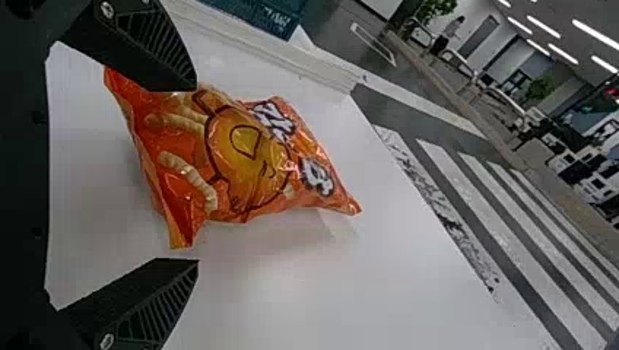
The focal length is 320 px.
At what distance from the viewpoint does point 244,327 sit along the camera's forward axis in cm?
21.8

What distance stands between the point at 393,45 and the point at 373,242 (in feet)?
26.210

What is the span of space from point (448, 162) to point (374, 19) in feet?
23.601

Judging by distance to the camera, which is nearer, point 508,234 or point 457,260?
point 457,260

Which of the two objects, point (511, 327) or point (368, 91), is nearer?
point (511, 327)

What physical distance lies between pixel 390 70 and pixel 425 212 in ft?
16.959

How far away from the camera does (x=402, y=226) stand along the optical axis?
1.419 ft

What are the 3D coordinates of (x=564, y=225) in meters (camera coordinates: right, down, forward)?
(3.651, 0.757, 4.594)

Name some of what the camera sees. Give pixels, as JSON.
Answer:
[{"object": "orange bag", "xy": [244, 158]}]

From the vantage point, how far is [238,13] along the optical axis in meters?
0.585

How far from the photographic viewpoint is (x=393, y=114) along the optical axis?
11.731 ft

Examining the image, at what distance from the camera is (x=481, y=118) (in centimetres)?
625.9

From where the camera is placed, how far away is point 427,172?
2.875 meters

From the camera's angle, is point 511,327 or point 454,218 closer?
point 511,327

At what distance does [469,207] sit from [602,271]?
2589 millimetres

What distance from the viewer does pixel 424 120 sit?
4.190 m

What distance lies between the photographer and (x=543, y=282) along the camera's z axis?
8.724 ft

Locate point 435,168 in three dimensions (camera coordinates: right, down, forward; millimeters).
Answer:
(1187, -51, 3102)
